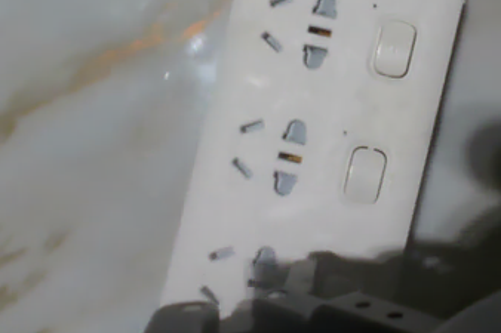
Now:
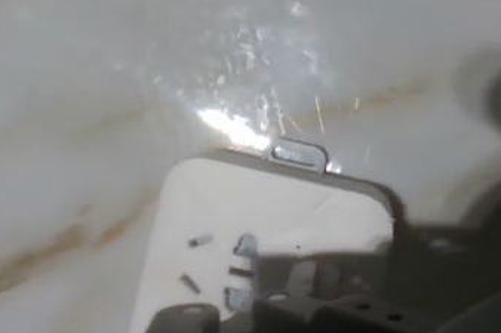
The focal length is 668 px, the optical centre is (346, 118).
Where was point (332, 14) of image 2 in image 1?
out of view
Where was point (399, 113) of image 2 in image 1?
out of view
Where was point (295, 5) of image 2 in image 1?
out of view
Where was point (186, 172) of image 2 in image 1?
out of view
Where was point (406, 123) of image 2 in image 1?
out of view
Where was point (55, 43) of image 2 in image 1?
out of view
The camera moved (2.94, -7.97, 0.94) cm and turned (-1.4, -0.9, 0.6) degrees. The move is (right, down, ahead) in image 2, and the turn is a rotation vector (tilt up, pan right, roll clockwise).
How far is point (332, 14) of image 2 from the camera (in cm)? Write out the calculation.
Match in image 1: out of view, so can't triangulate
Depth ≈ 23.4 cm
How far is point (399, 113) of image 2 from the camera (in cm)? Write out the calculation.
Match in image 1: out of view, so can't triangulate
Depth ≈ 23.3 cm
